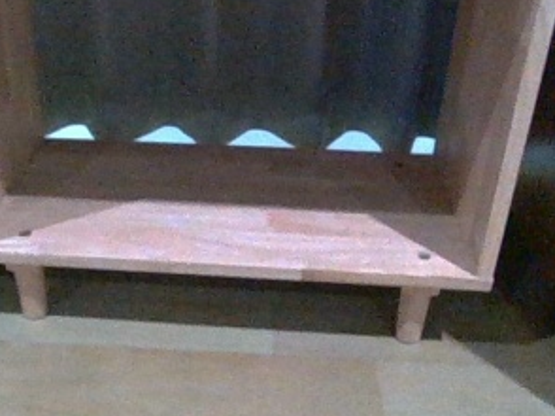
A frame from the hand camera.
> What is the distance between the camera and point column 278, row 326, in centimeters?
90.5 centimeters
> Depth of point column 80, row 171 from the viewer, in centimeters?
98.8 centimeters
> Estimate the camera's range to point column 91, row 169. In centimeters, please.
99.4 centimeters
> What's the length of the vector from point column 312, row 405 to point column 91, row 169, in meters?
0.430 meters
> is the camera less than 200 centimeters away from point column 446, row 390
yep
